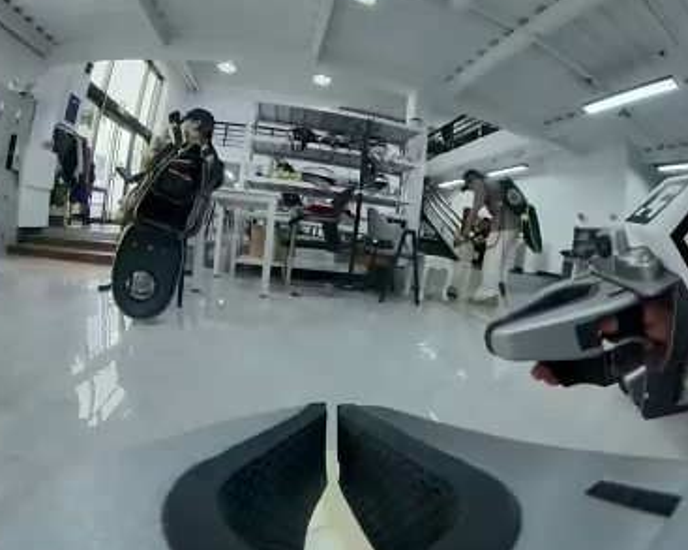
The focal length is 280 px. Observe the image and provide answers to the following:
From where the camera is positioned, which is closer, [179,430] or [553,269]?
[179,430]

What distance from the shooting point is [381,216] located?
90.44 inches

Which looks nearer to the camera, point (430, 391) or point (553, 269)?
point (430, 391)

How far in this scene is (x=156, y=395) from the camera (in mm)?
669

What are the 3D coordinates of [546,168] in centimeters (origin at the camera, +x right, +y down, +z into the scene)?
(419.5, -217.3, 496.9)

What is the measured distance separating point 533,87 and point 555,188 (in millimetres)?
2549

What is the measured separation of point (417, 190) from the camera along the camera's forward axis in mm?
3462

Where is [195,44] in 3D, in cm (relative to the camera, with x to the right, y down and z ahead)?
(-182.3, -287.3, 266.6)

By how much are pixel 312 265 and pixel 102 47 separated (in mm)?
4018

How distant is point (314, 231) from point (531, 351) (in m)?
2.421

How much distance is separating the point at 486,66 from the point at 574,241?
11.963 feet

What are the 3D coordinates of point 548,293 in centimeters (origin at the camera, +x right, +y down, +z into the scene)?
(17.0, 1.6, 21.0)

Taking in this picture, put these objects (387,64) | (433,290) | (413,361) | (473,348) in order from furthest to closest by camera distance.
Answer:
1. (387,64)
2. (433,290)
3. (473,348)
4. (413,361)

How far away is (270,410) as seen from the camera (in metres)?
0.720

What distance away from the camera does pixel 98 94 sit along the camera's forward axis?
12.527ft

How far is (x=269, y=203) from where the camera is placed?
1932 mm

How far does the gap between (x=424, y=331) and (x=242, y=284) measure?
61.67 inches

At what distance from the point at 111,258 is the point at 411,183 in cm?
352.3

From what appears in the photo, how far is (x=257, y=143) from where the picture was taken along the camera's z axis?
2723 millimetres

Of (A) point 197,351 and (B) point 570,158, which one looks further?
(B) point 570,158

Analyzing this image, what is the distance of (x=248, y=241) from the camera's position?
305.0 centimetres

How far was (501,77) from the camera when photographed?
3049 millimetres

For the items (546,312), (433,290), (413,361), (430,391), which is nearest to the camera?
(546,312)
